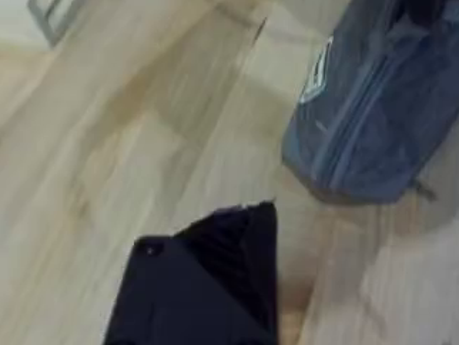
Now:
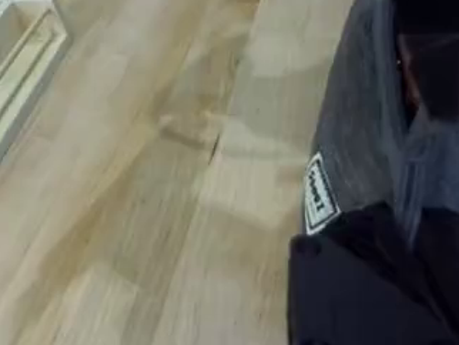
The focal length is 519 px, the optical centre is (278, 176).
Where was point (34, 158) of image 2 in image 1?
[102, 18]
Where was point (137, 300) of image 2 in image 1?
[179, 149]
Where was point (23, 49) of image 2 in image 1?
out of view
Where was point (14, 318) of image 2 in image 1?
[81, 148]
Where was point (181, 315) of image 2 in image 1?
[213, 166]
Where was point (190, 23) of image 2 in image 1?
out of view
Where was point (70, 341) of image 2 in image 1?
[124, 172]
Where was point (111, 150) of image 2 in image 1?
[169, 20]
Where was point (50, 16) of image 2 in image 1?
out of view
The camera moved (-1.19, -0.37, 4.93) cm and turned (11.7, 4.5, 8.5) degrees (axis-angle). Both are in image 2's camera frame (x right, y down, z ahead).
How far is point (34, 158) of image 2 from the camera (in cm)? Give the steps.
Same point in image 1: (102, 18)
Lens distortion: small
Without the rotation = (102, 18) rotated by (-11.7, -4.5, -8.5) degrees = (49, 155)
Disparity in x = 49 - 34 = 15 px
Pixels from centre = 49 - 278 = -229 px
Depth = (focal length · move right - pixels from centre · move ahead) / disparity = (519 · (-1.19) - (-229) · 4.93) / 15 = (-617.61 - (-1128.97)) / 15 = 511.36 / 15 = 34.1 cm
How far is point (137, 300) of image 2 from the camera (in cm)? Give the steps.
Same point in image 1: (179, 149)
Lens distortion: small
Without the rotation = (179, 149) rotated by (-11.7, -4.5, -8.5) degrees = (139, 274)
Disparity in y = 274 - 300 = -26 px
Pixels from centre = 274 - 176 = 98 px
Depth = (focal length · move down - pixels from centre · move ahead) / disparity = (519 · (-0.37) - 98 · 4.93) / (-26) = (-192.03 - 483.14) / (-26) = -675.17 / (-26) = 26.0 cm
